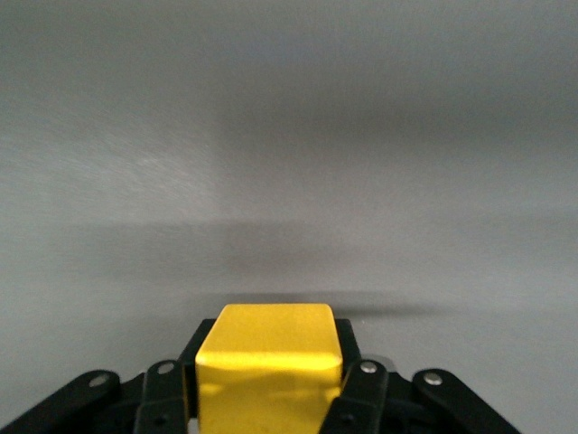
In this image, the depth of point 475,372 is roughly 208 mm.
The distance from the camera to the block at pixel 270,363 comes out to 115 mm.
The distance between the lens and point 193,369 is 124 mm.
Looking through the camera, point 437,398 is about 99 mm away.
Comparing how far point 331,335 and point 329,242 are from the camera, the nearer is point 331,335.
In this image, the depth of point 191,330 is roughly 211 mm.
